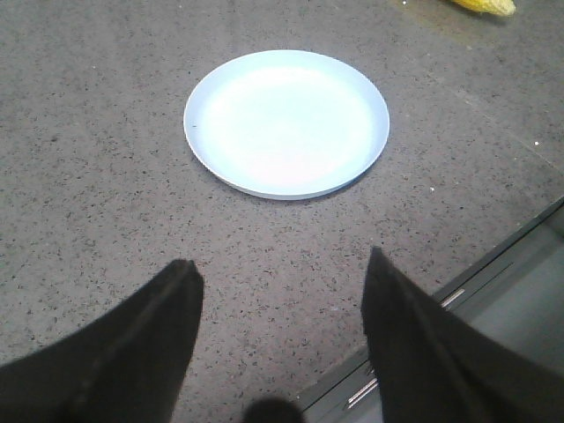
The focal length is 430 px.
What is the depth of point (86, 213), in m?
0.347
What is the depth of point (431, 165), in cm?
38.1
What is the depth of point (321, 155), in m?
0.380
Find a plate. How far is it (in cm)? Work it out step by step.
Pixel: (286, 123)
Edges: (184, 125), (389, 125)
Apparent size = 389 - 184 = 205 px
True size ≈ 18.2 cm
Depth = focal length · true size / apparent size = 430 · 18.2 / 205 = 38.2 cm
